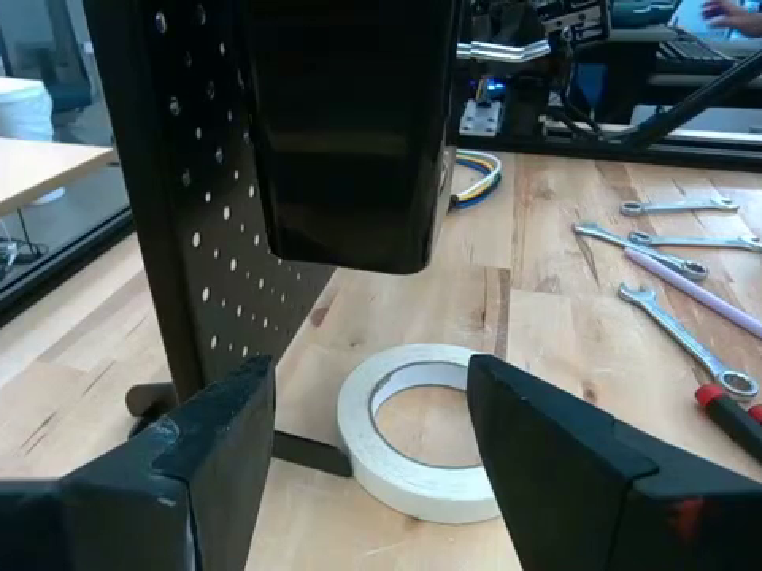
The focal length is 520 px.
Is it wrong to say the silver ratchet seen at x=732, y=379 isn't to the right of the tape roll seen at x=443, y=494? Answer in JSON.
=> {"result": "yes"}
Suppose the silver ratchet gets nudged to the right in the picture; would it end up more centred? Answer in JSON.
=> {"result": "no"}
